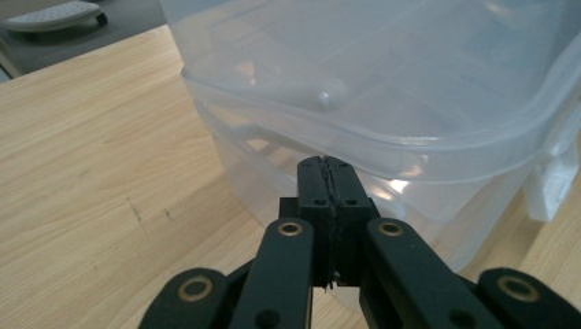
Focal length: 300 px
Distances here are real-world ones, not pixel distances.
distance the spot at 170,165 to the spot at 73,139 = 11.4cm.
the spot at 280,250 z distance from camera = 6.6cm.
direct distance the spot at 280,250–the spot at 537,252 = 26.6cm.
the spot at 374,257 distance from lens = 6.7cm.
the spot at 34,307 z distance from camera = 20.8cm.
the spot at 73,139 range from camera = 30.6cm.
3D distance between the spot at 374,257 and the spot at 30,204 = 31.1cm.
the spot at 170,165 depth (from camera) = 28.7cm.
